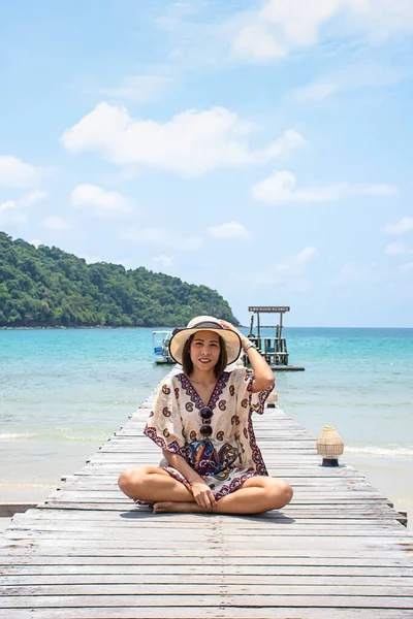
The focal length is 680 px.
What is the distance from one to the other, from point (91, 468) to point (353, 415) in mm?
11670

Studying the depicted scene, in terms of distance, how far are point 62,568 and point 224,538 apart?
0.99 metres

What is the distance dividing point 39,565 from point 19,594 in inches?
14.3

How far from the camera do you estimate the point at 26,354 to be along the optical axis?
50.1 meters

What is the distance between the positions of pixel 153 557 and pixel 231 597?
2.11 ft

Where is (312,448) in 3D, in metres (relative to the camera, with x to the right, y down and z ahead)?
(1.16, 1.52, 7.42)

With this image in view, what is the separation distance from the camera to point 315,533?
13.4 ft

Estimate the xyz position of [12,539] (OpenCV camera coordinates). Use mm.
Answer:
(-1113, 1320, 3891)

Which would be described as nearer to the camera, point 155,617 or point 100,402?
point 155,617

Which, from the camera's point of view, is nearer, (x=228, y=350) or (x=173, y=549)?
(x=173, y=549)

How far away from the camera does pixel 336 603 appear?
120 inches

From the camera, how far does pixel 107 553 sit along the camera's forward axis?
3666 mm

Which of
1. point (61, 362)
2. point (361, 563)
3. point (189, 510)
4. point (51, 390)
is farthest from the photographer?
point (61, 362)

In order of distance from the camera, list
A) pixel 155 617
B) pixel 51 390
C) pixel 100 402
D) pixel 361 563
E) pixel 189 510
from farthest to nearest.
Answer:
pixel 51 390
pixel 100 402
pixel 189 510
pixel 361 563
pixel 155 617

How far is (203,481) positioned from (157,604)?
4.92 feet

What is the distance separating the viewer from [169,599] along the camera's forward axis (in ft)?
10.1

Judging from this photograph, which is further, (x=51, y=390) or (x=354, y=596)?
(x=51, y=390)

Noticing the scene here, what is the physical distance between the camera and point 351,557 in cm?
362

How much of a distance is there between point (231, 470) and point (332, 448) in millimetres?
1954

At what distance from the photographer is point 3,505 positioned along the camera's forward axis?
6359 millimetres

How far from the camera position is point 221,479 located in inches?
179

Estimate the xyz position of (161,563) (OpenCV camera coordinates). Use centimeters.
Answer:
(-23, 132, 351)

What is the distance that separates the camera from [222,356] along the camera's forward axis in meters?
4.69
